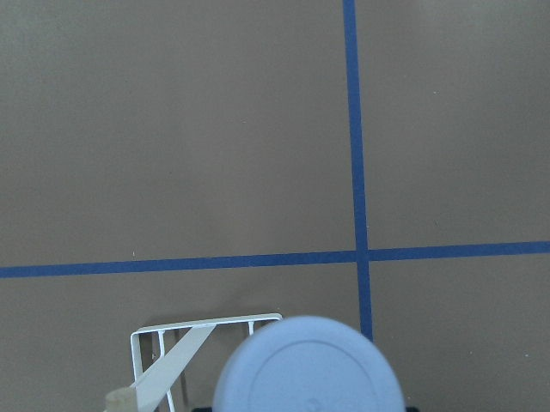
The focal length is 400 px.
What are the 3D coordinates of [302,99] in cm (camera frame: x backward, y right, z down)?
(-35.1, 2.5, -9.6)

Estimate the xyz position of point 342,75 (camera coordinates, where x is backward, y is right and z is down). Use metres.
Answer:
(-0.349, 0.059, -0.116)

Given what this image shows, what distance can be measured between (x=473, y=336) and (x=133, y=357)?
29.6cm

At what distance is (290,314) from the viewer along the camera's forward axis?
348 millimetres

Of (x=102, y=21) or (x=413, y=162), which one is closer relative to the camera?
(x=413, y=162)

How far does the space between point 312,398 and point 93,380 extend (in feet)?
0.989

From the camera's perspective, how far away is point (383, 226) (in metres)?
0.345

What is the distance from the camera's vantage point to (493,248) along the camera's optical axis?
33.8 centimetres

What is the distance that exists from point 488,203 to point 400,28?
6.64 inches

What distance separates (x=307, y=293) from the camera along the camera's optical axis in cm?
34.9

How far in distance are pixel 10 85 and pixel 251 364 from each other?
1.224 feet

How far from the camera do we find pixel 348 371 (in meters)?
0.141

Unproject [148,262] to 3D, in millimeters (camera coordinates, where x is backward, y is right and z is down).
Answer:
(-359, -114, 49)

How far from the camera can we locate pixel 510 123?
338 mm

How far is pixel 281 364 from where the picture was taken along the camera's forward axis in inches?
5.61

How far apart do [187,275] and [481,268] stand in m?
0.254

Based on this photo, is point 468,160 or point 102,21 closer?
point 468,160

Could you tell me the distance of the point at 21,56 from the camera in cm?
37.2

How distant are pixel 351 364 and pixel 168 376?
0.132 meters

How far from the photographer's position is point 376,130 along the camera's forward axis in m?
0.346
